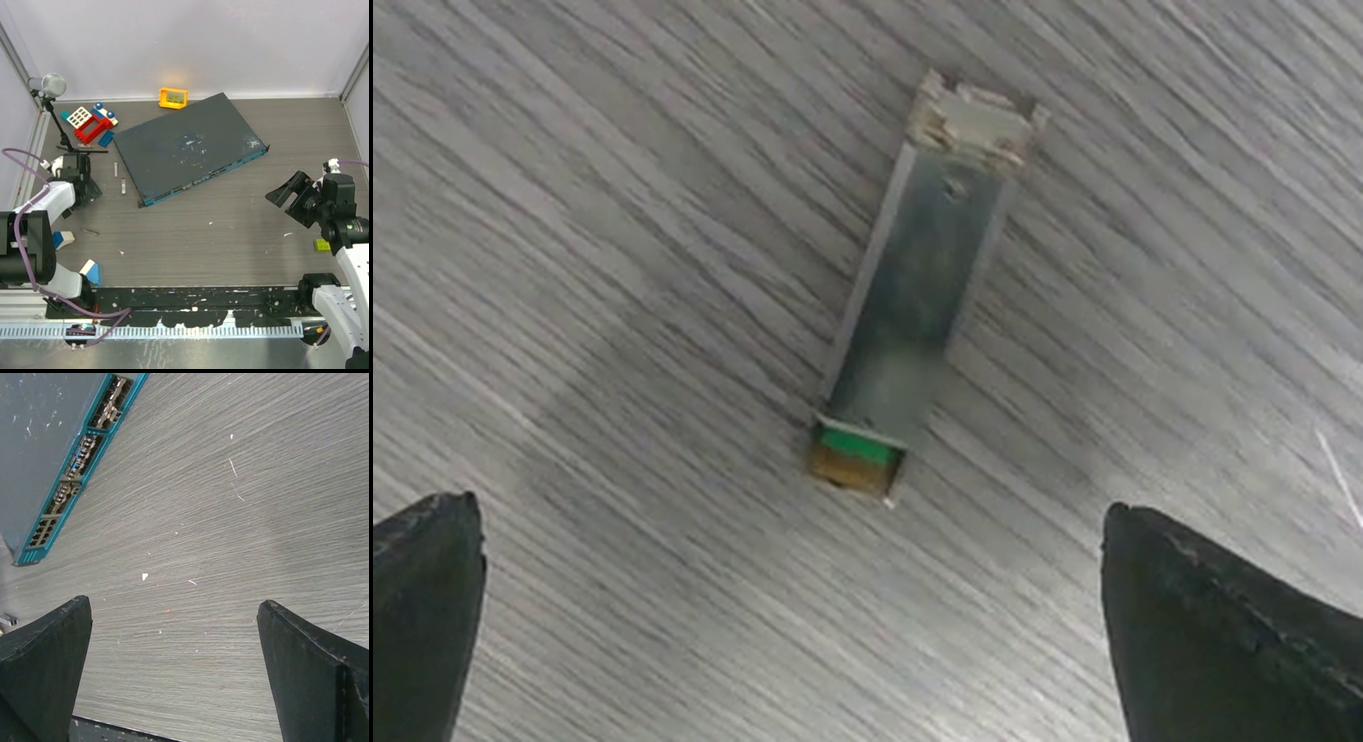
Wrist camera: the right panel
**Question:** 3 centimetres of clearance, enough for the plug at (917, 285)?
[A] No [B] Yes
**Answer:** [B] Yes

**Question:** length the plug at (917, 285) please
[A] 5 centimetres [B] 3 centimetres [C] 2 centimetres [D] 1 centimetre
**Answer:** [A] 5 centimetres

